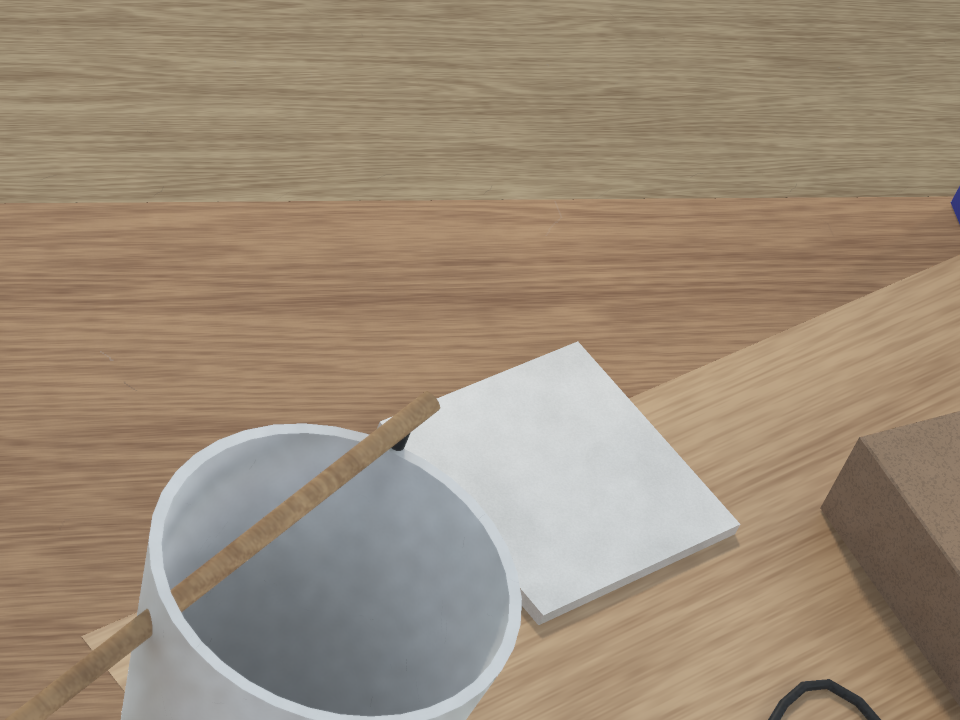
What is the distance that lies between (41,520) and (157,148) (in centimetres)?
147.3

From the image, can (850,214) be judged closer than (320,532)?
No

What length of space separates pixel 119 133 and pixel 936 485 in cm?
146.1

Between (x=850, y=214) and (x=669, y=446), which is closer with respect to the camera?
(x=669, y=446)

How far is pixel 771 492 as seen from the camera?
1380mm

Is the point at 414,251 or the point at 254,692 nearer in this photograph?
the point at 254,692

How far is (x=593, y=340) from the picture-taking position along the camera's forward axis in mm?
1408

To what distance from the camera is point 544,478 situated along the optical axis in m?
1.342

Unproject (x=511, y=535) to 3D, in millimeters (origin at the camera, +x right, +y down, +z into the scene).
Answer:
(12, 64, 1318)

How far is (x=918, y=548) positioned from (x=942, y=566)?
0.014 m

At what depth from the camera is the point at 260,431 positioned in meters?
0.861

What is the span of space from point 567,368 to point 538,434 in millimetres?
39

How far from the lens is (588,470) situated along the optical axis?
53.19 inches

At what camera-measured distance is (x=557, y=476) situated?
1344 mm

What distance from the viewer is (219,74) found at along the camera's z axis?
110.08 inches

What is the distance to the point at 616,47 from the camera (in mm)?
2957

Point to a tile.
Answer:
[570, 479]

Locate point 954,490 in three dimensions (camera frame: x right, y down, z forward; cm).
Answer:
(17.7, 4.9, 134.5)
